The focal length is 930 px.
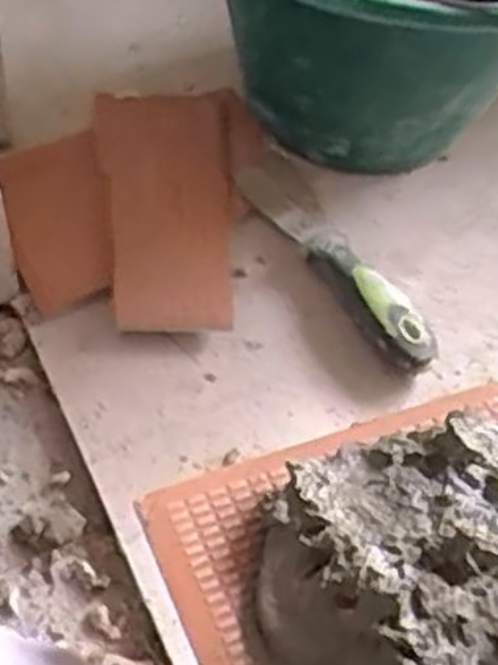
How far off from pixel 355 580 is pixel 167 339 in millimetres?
308

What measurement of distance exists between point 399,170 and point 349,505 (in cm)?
37.9

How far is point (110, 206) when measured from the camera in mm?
582

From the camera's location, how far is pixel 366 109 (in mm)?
561

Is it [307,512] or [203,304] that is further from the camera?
[203,304]

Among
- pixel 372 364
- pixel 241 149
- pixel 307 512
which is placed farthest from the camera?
pixel 241 149

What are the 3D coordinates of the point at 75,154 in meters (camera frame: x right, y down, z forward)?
(-0.116, -0.119, 0.610)

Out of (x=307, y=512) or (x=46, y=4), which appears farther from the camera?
(x=46, y=4)

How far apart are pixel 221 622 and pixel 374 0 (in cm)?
31.3

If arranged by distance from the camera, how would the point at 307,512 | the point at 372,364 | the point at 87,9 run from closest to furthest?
the point at 307,512, the point at 372,364, the point at 87,9

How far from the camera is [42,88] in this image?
2.132ft

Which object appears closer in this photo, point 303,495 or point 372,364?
point 303,495

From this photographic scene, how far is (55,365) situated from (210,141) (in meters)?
0.187

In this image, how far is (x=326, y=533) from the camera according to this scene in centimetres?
26.0

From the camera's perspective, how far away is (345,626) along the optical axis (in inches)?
9.67

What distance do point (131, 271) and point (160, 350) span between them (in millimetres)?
55

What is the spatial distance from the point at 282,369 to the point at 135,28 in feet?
0.987

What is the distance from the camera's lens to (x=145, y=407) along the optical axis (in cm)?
51.7

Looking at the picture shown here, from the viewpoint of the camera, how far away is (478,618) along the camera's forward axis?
0.244m

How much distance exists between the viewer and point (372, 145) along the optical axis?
58.9cm

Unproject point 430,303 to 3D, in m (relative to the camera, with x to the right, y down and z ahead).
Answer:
(0.111, -0.018, 0.570)

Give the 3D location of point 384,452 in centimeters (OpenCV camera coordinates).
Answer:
(4.1, 3.6, 28.8)

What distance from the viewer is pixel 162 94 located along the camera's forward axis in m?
0.639
